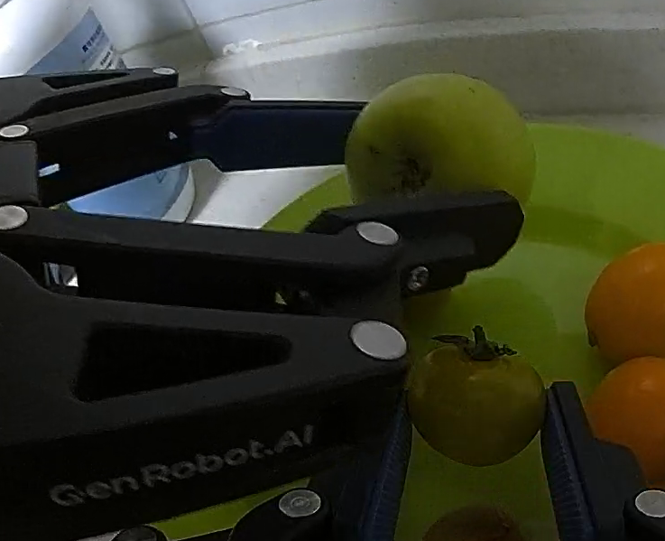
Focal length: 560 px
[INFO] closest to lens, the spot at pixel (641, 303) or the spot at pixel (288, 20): The spot at pixel (641, 303)
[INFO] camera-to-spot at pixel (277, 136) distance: 146 millimetres
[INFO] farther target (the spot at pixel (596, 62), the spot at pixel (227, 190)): The spot at pixel (227, 190)
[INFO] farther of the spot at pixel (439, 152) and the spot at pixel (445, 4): The spot at pixel (445, 4)
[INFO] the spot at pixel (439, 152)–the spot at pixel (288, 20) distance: 152 millimetres
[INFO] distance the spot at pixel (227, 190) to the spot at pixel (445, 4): 136 millimetres
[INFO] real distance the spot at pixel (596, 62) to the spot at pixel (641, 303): 116 millimetres
